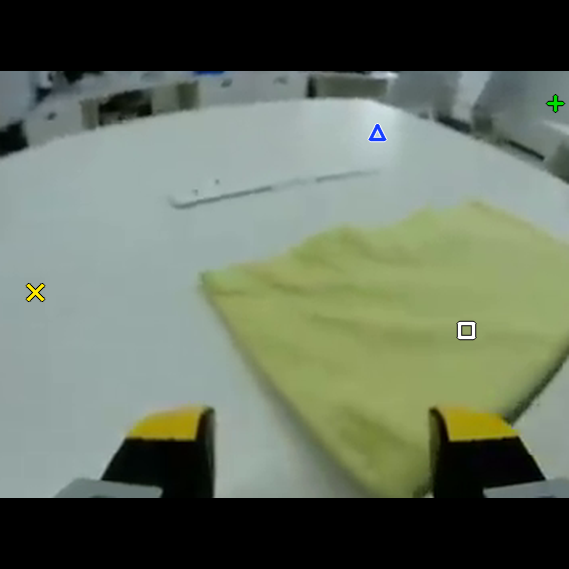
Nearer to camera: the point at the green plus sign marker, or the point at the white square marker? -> the point at the white square marker
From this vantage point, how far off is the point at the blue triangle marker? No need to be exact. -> approximately 655 millimetres
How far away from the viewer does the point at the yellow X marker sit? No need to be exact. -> approximately 248 millimetres
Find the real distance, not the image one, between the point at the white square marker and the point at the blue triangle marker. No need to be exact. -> approximately 571 millimetres
